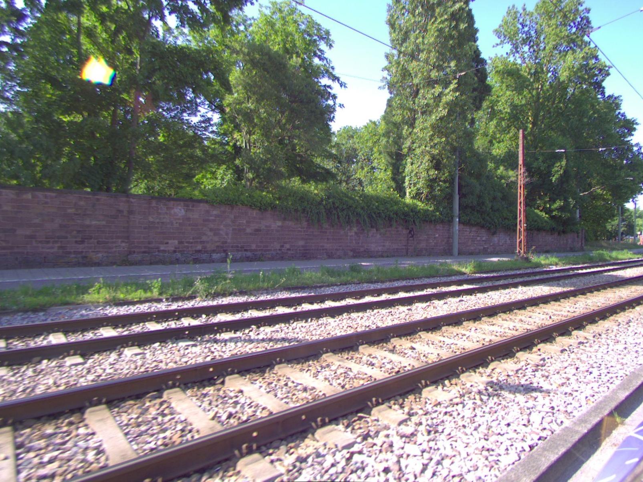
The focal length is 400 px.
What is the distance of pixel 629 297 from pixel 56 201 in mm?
16274

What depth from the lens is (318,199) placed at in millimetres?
18382

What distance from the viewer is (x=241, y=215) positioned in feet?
52.9

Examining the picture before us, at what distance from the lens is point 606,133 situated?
4242cm

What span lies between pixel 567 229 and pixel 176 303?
40.1m

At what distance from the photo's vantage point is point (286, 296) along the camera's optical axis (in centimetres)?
840

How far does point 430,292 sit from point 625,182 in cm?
4522

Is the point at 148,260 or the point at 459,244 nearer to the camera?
the point at 148,260

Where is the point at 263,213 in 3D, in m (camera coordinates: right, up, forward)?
(-2.45, 1.11, 16.75)

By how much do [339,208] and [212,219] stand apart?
20.6 ft

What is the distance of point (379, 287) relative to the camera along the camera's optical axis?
36.9 feet

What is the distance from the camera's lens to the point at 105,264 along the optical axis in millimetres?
12956

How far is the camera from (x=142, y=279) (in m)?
9.42

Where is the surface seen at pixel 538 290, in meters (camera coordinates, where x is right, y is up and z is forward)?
(6.10, -1.33, 11.23)

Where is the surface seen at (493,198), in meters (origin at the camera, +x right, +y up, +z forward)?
(12.01, 2.87, 27.75)

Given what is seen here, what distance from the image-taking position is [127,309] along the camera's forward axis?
24.1 feet

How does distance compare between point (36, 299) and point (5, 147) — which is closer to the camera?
point (36, 299)

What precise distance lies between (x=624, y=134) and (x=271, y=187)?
4412 centimetres

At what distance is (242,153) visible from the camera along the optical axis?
16.2 m

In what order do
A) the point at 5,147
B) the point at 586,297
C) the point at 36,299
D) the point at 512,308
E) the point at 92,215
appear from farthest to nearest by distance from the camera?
1. the point at 92,215
2. the point at 5,147
3. the point at 586,297
4. the point at 512,308
5. the point at 36,299

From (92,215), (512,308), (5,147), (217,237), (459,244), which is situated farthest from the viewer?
(459,244)

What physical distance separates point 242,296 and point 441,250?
18404mm
